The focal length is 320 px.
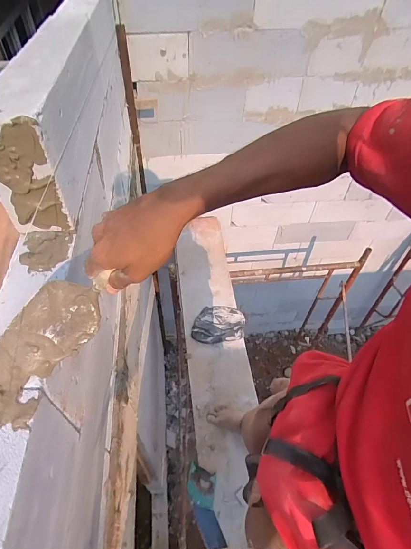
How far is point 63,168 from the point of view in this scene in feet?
1.679

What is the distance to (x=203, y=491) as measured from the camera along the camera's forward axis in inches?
48.13

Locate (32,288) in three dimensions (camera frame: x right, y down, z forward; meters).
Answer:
(-0.268, 0.022, 0.486)

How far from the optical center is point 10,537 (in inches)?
11.93

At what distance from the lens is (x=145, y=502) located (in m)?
2.346

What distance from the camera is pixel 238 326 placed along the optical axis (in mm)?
1691

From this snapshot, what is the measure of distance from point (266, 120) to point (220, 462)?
6.110 feet

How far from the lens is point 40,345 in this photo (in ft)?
1.292

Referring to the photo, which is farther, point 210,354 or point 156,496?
point 156,496

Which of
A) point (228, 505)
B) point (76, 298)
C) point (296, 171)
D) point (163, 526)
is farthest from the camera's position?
point (163, 526)

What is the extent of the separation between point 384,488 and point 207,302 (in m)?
1.563

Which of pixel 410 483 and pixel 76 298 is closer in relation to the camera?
pixel 410 483

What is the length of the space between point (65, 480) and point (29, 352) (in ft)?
0.701

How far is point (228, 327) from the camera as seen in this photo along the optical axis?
5.569 feet

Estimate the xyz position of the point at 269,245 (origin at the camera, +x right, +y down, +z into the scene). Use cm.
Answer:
(51.0, -23.5, 261.6)

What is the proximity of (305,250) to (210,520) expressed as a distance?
2031mm

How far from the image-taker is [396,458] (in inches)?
11.89

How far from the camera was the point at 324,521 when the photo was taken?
13.51 inches

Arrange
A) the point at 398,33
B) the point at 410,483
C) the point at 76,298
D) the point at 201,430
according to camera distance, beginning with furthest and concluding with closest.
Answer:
the point at 398,33
the point at 201,430
the point at 76,298
the point at 410,483

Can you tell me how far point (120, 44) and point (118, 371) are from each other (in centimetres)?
130.7

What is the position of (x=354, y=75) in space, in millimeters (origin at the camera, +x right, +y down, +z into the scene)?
(860, -1152, 1892)

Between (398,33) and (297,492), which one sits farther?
(398,33)

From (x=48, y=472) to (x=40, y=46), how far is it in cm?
72.5
